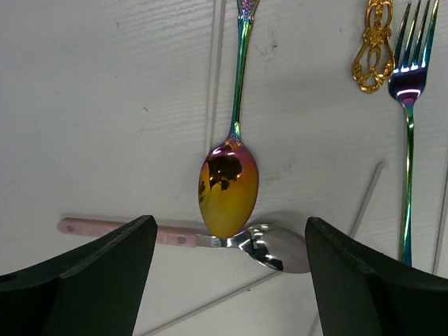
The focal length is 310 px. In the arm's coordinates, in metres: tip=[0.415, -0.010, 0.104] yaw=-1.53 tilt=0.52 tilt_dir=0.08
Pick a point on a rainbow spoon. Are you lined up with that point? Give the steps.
Rainbow spoon: at (228, 187)
Going straight down, the gripper lands at: (234, 180)
Error right in the picture ≈ -0.004 m
Error up in the picture ≈ -0.005 m
Picture right, in the arm's axes = (cos(yaw), sin(yaw)) = (cos(-1.53), sin(-1.53)) = (0.041, -0.999)
Picture up, in the arm's axes = (-sin(yaw), cos(yaw)) = (0.999, 0.041)
Move = error right × picture right + error up × picture up = -0.004 × (0.041, -0.999) + (-0.005) × (0.999, 0.041) = (-0.005, 0.004) m
Goal = tip + move = (0.415, -0.010) + (-0.005, 0.004) = (0.410, -0.006) m
Length of the move = √((-0.005)² + 0.004²) = 0.006 m
Lined up (within 0.02 m)? 0.006 < 0.02, so yes
